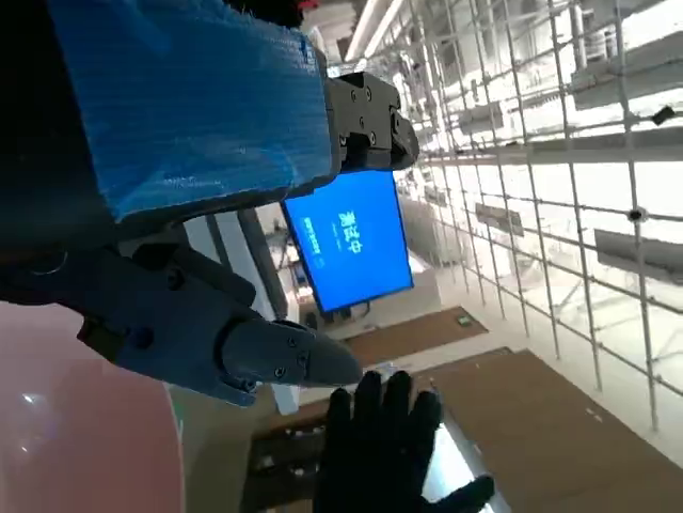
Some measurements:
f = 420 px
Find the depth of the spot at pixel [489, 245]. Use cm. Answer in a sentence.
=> From the viewpoint of this photo, the spot at pixel [489, 245] is 467 cm away.
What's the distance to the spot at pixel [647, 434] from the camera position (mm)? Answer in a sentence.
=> Looking through the camera, the spot at pixel [647, 434] is about 2588 mm away.
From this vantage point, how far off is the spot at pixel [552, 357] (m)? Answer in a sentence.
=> From the lens, the spot at pixel [552, 357] is about 3.57 m away.
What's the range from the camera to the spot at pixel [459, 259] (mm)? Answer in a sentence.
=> The range from the camera to the spot at pixel [459, 259] is 5275 mm.
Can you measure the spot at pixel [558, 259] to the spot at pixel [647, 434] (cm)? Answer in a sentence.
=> The real-world distance between the spot at pixel [558, 259] and the spot at pixel [647, 434] is approximately 156 cm.
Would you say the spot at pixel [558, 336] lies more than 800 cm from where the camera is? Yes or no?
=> No.
